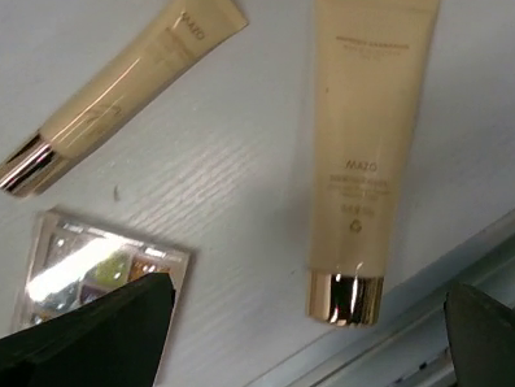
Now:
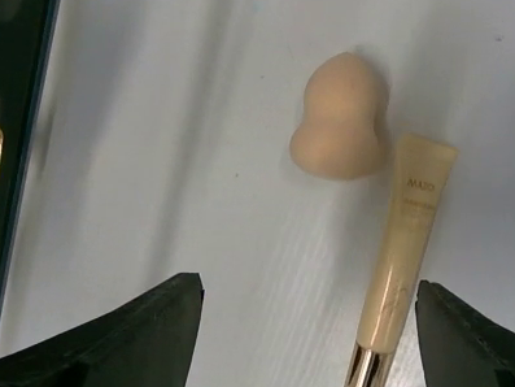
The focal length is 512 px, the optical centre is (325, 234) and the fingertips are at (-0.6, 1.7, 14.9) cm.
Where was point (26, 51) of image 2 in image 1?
out of view
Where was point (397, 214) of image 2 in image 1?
[152, 37]
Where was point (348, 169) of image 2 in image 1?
out of view
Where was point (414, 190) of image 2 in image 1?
[182, 26]
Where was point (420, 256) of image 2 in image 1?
[156, 89]
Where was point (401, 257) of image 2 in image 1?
[133, 78]
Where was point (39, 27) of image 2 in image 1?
out of view
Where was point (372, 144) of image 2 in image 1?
out of view
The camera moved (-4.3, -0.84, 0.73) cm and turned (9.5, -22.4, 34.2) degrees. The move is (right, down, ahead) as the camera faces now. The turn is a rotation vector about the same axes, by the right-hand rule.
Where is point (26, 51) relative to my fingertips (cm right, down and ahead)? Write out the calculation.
Match in image 1: out of view, so can't triangulate
Estimated depth ~ 28.7 cm
Right of the camera ~ -17.0 cm
Down from the camera ~ -10.4 cm
Offset = (right, down, depth) - fingertips = (-17.0, -10.4, 28.7) - (-0.6, 1.7, 14.9) = (-16.4, -12.1, 13.8) cm
Is that point where the fingertips would close? no
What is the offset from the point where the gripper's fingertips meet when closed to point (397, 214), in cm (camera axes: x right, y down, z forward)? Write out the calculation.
Match in image 1: (152, 37)
Lens distortion: small
Without the rotation = (152, 37) rotated by (-9.5, 22.4, -34.2) degrees = (303, 198)
Disparity in x = 303 - 397 = -94 px
Pixels from centre = 303 - 325 = -22 px
Depth = (focal length * move right - pixels from centre * move ahead) / disparity = (512 * (-4.3) - (-22) * 0.73) / (-94) = (-2201.6 - (-16.06)) / (-94) = -2185.54 / (-94) = 23.3 cm
Right of the camera = (x - centre x) * depth / focal length = (397 - 325) * 23.3 / 512 = 3.3 cm
Down from the camera = (y - centre y) * depth / focal length = (214 - 234) * 23.3 / 512 = -0.9 cm
Offset = (right, down, depth) - fingertips = (3.3, -0.9, 23.3) - (-0.6, 1.7, 14.9) = (3.9, -2.6, 8.4) cm
Is that point where the fingertips would close? no
